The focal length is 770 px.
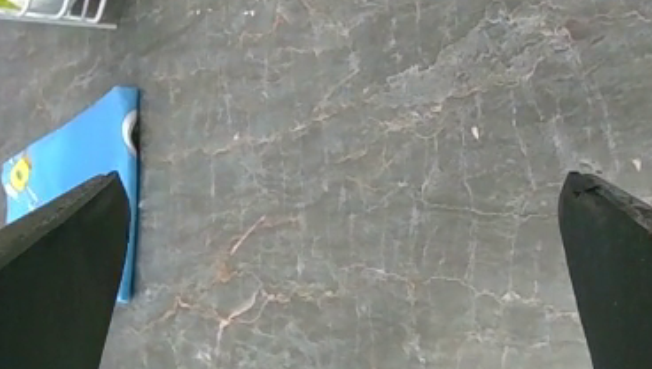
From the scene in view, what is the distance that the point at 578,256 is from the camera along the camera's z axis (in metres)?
0.139

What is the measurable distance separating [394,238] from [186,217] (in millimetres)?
169

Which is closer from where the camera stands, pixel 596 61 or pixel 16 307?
pixel 16 307

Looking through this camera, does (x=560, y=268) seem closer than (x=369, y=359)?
Yes

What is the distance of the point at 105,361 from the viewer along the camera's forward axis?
51.6 cm

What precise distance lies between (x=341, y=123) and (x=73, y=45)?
339mm

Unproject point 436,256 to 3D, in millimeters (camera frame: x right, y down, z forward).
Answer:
(47, 30, 329)

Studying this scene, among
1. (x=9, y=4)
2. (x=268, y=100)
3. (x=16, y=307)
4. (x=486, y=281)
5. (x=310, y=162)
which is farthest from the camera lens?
(x=9, y=4)

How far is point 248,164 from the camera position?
0.433m

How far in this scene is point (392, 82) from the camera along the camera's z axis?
1.182ft

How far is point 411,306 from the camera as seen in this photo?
0.336 meters

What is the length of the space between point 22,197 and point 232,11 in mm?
263

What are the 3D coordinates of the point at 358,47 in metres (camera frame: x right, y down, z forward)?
(0.017, -0.069, 0.380)

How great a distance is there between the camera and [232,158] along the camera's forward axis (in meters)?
0.445

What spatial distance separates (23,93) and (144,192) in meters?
0.249

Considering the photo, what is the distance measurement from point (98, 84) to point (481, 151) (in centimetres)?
36.5

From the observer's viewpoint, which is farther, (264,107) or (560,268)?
(264,107)

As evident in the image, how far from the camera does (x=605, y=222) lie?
0.124 metres

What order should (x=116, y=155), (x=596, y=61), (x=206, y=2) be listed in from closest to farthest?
(x=596, y=61)
(x=206, y=2)
(x=116, y=155)

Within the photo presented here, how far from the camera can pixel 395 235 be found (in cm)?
34.7

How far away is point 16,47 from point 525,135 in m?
0.570

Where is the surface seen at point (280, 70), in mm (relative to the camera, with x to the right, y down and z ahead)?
(-25, -64, 424)

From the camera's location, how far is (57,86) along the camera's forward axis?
64.1 centimetres
